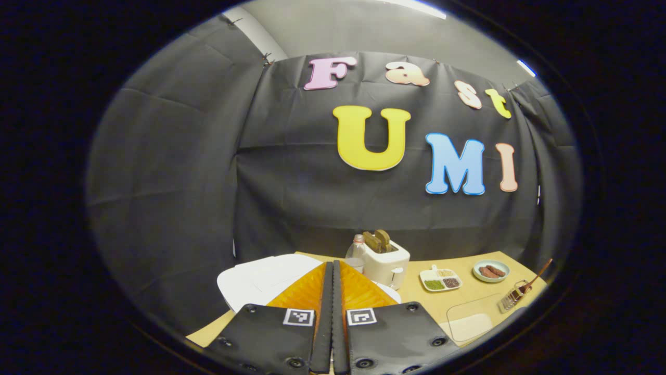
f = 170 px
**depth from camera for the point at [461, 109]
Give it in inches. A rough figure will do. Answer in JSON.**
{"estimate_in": 24}

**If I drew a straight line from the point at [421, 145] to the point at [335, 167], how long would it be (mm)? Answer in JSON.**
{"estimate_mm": 414}

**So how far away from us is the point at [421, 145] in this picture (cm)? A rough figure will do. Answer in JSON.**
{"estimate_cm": 66}

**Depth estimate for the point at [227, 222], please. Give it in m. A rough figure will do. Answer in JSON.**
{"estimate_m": 0.70}

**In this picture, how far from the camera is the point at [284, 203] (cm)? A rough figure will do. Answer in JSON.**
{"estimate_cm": 74}

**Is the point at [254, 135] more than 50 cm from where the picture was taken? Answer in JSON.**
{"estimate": true}

